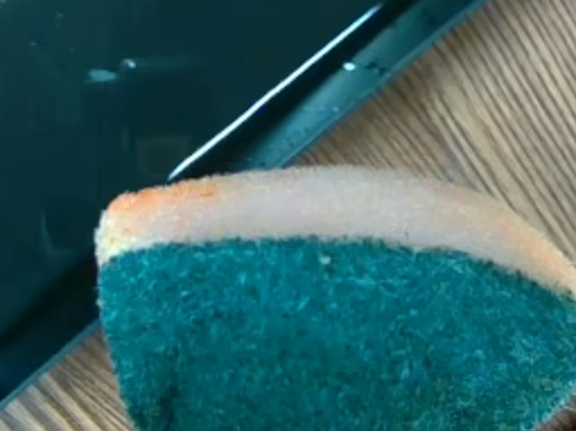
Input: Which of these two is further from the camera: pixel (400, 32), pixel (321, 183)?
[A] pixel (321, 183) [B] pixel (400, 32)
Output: B
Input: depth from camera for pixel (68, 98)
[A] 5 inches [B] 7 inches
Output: B
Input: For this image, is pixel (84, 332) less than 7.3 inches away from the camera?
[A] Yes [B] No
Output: A
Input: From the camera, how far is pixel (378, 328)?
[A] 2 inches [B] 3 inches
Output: B
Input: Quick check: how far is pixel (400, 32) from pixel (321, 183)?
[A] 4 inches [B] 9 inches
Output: A
